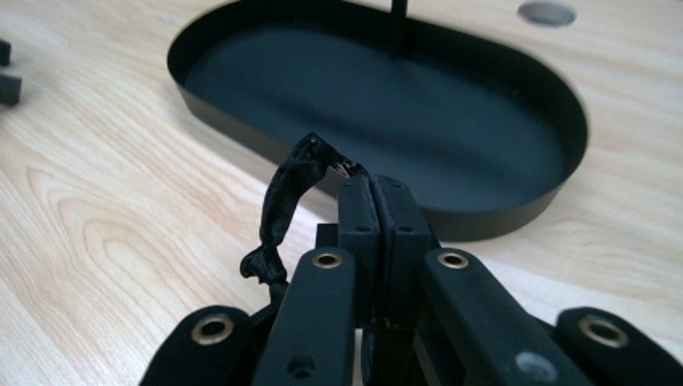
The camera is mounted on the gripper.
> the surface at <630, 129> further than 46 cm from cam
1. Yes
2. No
2.
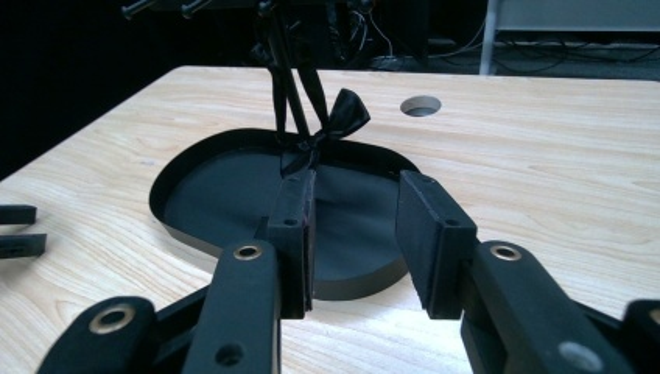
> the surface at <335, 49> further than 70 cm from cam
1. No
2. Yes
2.
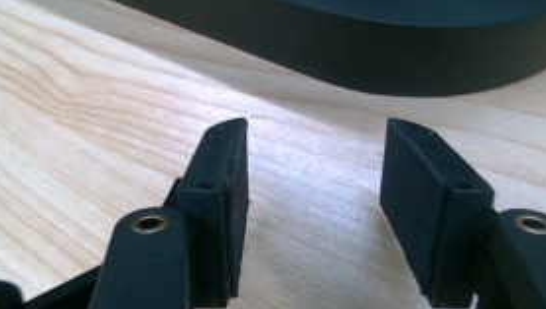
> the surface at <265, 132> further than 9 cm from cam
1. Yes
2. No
1.
